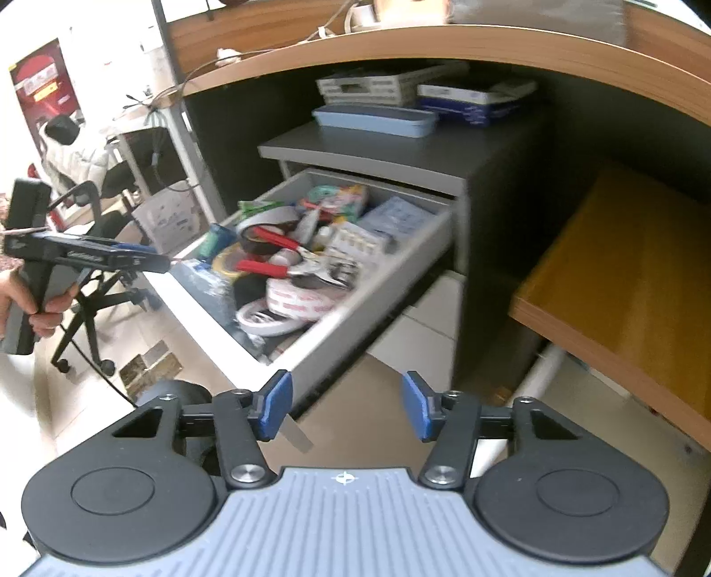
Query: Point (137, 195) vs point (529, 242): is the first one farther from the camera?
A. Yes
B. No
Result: A. Yes
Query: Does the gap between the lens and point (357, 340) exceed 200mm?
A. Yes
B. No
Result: A. Yes
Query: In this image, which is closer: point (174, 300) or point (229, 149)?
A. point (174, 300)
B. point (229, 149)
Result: A. point (174, 300)
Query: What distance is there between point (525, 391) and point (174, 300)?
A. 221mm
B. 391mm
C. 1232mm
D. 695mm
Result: B. 391mm
